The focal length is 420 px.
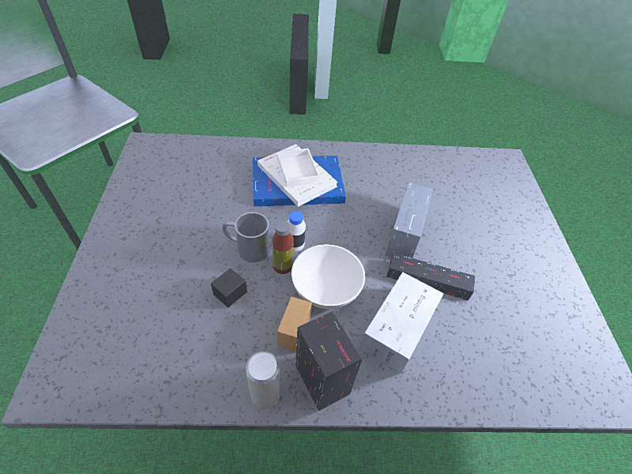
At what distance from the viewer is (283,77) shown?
262.3cm

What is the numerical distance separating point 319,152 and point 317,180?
183 mm

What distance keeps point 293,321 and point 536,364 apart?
19.51 inches

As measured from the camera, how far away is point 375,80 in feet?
8.721

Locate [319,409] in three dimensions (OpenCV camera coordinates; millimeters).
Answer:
(6, 309, 748)

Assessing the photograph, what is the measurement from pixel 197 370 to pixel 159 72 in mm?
2308

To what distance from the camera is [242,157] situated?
3.871ft

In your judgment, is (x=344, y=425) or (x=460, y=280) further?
(x=460, y=280)

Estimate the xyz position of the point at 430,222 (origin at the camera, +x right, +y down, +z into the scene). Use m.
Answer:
(0.293, -0.037, 1.065)

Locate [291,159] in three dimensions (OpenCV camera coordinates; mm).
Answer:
(-64, -206, 1117)

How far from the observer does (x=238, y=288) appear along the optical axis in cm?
86.2

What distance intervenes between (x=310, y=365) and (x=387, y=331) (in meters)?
0.178

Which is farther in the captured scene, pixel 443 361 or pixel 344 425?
pixel 443 361

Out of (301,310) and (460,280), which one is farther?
(460,280)

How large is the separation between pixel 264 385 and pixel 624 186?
90.15 inches

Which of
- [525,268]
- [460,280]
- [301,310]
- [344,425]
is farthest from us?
[525,268]

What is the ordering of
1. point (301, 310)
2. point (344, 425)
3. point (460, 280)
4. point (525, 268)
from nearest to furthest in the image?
point (344, 425), point (301, 310), point (460, 280), point (525, 268)

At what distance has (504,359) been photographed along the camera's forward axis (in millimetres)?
839

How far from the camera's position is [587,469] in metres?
1.291

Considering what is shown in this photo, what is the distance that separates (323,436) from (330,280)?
646 mm

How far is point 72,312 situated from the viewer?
2.784ft

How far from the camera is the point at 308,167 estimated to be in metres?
1.103

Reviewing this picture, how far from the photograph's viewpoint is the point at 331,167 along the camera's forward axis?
44.79 inches
